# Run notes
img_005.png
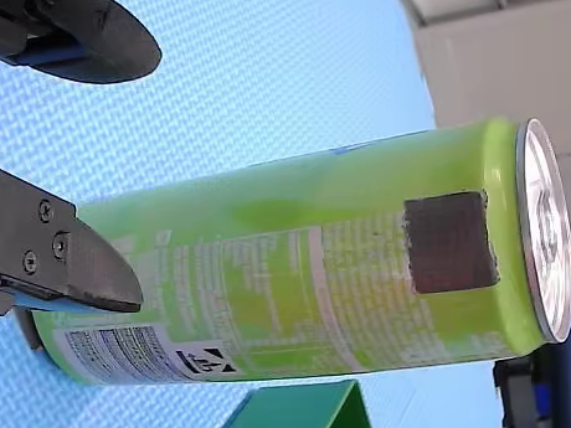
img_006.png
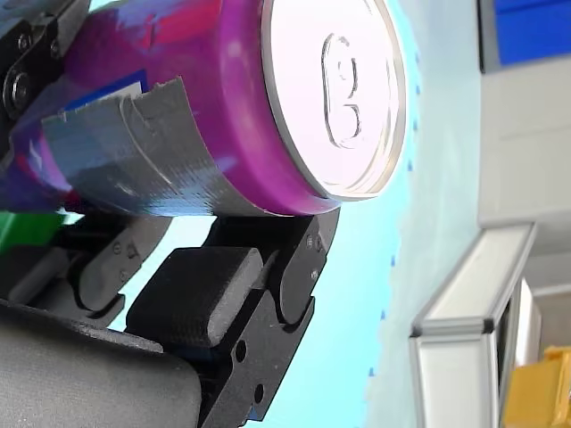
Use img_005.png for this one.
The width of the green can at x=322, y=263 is 5 cm.
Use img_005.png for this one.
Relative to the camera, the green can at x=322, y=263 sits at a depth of 18 cm.
